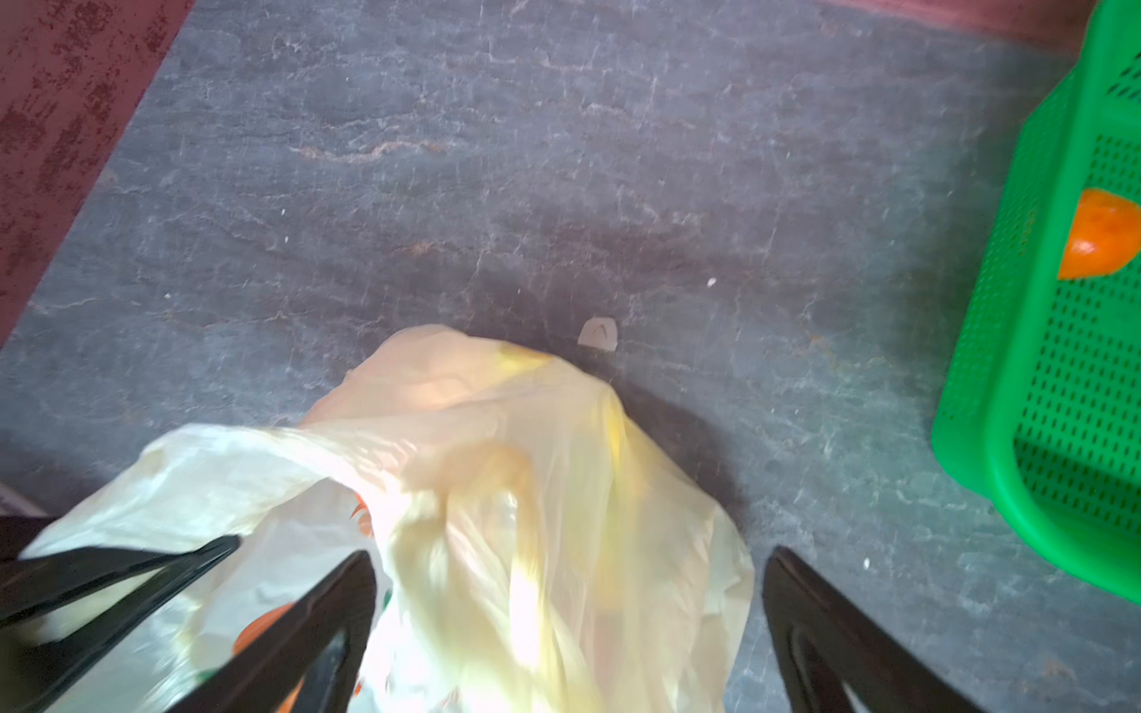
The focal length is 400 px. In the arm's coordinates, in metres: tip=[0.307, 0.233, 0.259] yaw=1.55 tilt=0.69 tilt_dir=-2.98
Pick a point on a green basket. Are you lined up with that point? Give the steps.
Green basket: at (988, 432)
Spot straight below the gripper: (602, 475)
Error right in the image: about 0.217 m
Error up in the image: about 0.030 m
Image right, in the arm's axes = (cos(yaw), sin(yaw)) = (cos(1.55), sin(1.55)) = (0.021, 1.000)
Image up, in the arm's axes = (-sin(yaw), cos(yaw)) = (-1.000, 0.021)
Move = error right * image right + error up * image up = 0.217 * (0.021, 1.000) + 0.030 * (-1.000, 0.021) = (-0.025, 0.218) m
Goal = tip + move = (0.307, 0.233) + (-0.025, 0.218) = (0.282, 0.451) m
Length of the move = sqrt((-0.025)^2 + 0.218^2) = 0.219 m
Lined up (within 0.02 m)? 0.219 >= 0.02, so no
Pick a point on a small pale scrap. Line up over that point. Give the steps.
Small pale scrap: at (598, 333)
Spot straight below the gripper: (602, 475)
Error right in the image: about -0.001 m
Error up in the image: about 0.112 m
Image right, in the arm's axes = (cos(yaw), sin(yaw)) = (cos(1.55), sin(1.55)) = (0.021, 1.000)
Image up, in the arm's axes = (-sin(yaw), cos(yaw)) = (-1.000, 0.021)
Move = error right * image right + error up * image up = -0.001 * (0.021, 1.000) + 0.112 * (-1.000, 0.021) = (-0.112, 0.001) m
Goal = tip + move = (0.307, 0.233) + (-0.112, 0.001) = (0.195, 0.234) m
Length of the move = sqrt((-0.112)^2 + 0.001^2) = 0.112 m
Lined up before moving (within 0.02 m)? 0.112 >= 0.02, so no
